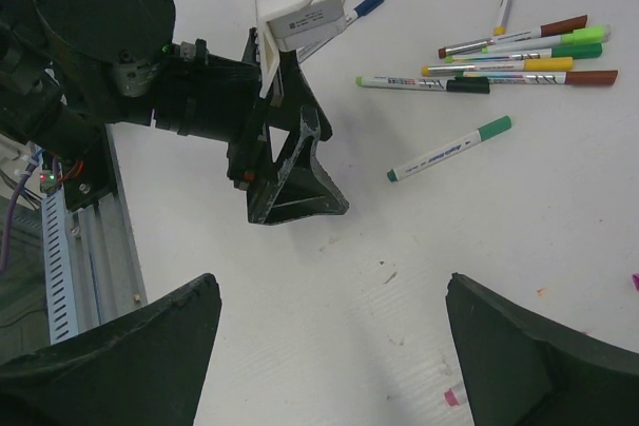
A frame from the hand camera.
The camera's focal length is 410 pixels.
the green cap located at 497,127 less than 21 inches from the end effector fingertips yes
What lateral offset separates the black cap located at 461,84 from the gripper's fingertips? Reply in plain English. For the black cap located at 461,84: 4.8 inches to the right.
How far does the hand need to go straight ahead to be even with the black cap located at 461,84? Reply in plain English. 11.4 inches ahead.
